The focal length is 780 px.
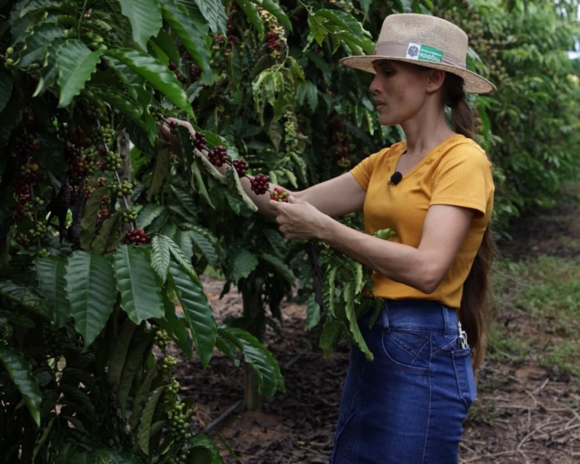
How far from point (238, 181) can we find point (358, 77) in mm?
1606

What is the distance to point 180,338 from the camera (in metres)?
1.54

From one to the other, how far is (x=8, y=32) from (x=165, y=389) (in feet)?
2.68

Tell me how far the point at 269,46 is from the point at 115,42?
61.5 inches

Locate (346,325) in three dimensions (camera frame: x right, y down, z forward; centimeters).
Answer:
(15, 24, 201)

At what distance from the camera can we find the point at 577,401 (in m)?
4.48

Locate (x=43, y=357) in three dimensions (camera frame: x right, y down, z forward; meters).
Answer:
(-0.52, 0.27, 1.64)

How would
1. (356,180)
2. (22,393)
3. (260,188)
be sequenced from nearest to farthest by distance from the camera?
(22,393)
(260,188)
(356,180)

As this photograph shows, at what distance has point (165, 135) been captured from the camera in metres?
2.03

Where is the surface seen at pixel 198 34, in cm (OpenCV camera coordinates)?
(-17, -38, 148)

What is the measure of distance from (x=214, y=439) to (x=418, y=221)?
2.14m

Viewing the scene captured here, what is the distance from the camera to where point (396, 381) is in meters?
2.05

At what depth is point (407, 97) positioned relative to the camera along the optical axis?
212cm

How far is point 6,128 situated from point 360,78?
2.12 metres

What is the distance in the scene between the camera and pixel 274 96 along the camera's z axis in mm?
2775

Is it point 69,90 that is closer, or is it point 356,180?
point 69,90

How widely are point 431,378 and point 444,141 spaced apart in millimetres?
636

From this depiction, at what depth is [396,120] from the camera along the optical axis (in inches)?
84.7

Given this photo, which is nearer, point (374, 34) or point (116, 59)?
point (116, 59)

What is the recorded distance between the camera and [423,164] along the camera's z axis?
207 cm

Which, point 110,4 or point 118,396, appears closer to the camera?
point 110,4

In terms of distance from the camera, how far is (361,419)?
2143 millimetres

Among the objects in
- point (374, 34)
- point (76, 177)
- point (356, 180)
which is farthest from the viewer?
point (374, 34)
